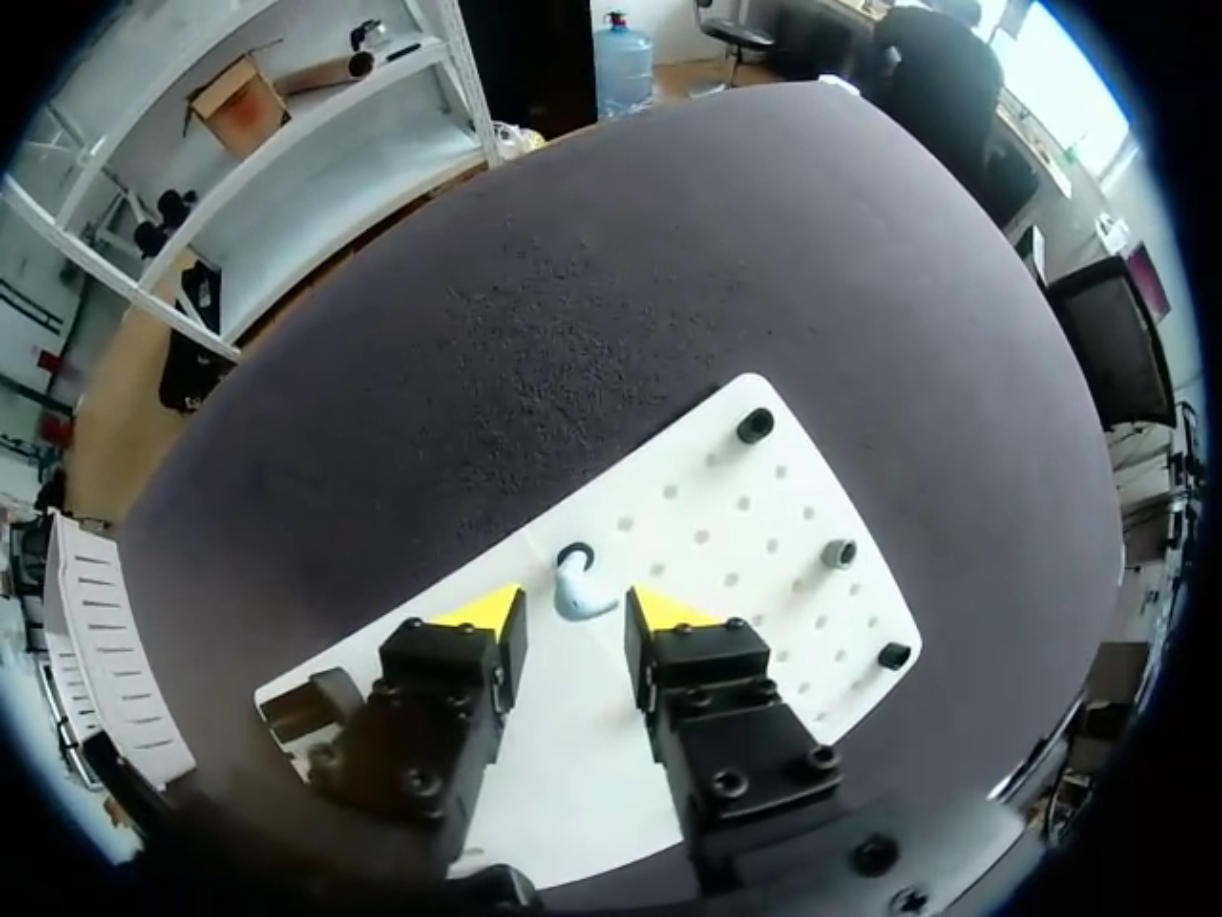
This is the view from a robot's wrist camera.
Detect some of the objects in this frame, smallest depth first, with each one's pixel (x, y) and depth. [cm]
light blue plastic hook: [577, 598], 10.3 cm
white perforated board: [732, 509], 14.0 cm
white metal shelf: [291, 237], 98.1 cm

